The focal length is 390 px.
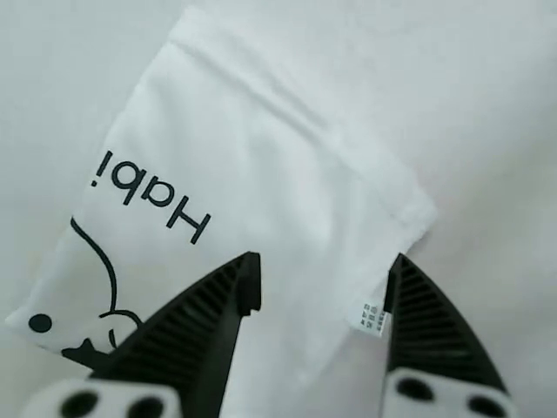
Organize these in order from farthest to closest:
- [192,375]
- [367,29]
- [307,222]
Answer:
1. [307,222]
2. [367,29]
3. [192,375]

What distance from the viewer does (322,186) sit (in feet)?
0.646

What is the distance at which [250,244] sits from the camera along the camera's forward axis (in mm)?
208

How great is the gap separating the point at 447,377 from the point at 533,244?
6.06 inches

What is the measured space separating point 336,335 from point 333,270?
4.0 centimetres

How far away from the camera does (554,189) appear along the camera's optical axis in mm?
190

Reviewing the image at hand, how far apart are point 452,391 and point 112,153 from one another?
0.181m

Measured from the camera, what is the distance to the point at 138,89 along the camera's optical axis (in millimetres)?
189

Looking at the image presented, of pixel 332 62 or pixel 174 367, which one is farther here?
pixel 332 62

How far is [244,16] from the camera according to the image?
0.579 ft

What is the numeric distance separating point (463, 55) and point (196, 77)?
121mm

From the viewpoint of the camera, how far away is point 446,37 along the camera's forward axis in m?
0.173

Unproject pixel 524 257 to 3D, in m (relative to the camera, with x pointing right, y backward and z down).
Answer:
(0.125, -0.201, 0.024)

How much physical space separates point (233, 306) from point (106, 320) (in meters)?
0.144

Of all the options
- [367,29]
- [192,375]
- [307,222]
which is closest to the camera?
[192,375]

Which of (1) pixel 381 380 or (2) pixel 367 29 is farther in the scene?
(1) pixel 381 380

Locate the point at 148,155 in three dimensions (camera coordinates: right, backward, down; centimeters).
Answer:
(-6.5, -19.7, -2.7)

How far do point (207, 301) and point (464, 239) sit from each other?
14.7 centimetres

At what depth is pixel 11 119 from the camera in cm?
19.7

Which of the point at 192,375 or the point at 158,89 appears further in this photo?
the point at 158,89

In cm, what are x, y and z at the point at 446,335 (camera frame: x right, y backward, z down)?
(3.8, -9.0, 2.9)

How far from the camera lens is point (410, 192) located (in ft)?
0.639

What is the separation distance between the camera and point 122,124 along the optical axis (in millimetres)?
194
